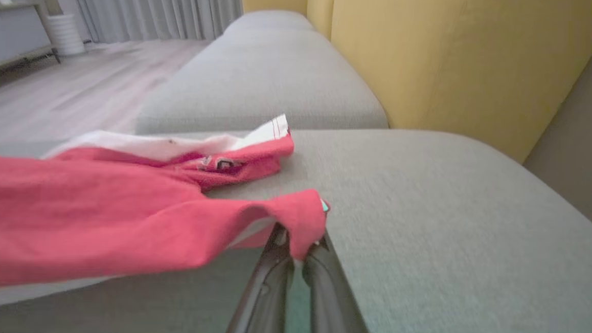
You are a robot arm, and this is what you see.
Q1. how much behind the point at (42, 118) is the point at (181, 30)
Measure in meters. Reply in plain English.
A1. Relative to the camera, the point at (181, 30) is deeper than the point at (42, 118) by 1.84 meters.

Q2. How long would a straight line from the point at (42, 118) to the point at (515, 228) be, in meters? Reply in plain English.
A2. The segment joining the point at (42, 118) and the point at (515, 228) has a length of 1.93 meters.

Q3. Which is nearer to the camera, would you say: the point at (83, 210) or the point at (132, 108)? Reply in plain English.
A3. Between the point at (83, 210) and the point at (132, 108), the one more in the foreground is the point at (83, 210).

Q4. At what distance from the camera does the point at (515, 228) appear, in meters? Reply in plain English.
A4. The distance from the camera to the point at (515, 228) comes out to 0.22 meters.

